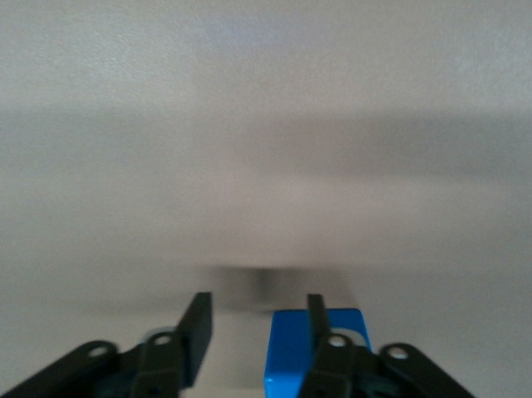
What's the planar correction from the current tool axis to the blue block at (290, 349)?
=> Right by 1.4 cm, down by 1.7 cm.
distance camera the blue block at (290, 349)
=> 16.4 cm.
